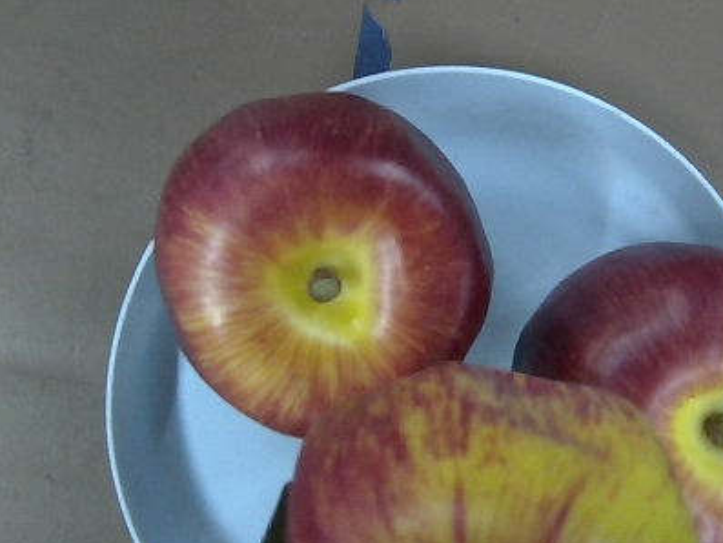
Input: What's the camera depth reading for the spot at pixel (702, 277) (millimetres)?
Output: around 181 mm
Input: Using depth, how far is the spot at pixel (39, 336) from the spot at pixel (702, 277) (millimetres)?
Output: around 178 mm
Input: Find the distance between the spot at pixel (112, 317) and the camera. I need it in millimetres.
Output: around 245 mm
